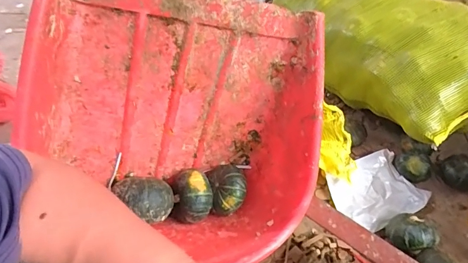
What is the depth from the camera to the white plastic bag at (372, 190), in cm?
90.6
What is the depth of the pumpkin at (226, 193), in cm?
74.6
